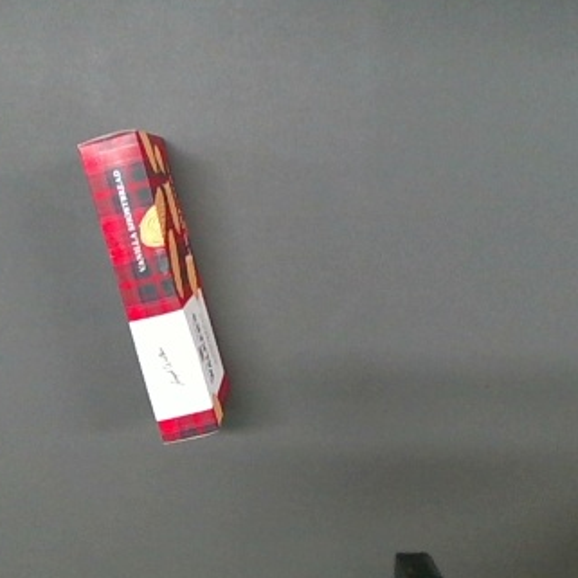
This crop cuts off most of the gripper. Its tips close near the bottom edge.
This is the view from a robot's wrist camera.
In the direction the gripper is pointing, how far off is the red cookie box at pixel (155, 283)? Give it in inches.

Approximately 12.7 inches.

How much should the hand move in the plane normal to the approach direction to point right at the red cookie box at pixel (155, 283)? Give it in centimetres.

Move 4.1 centimetres to the left and 3.5 centimetres up.

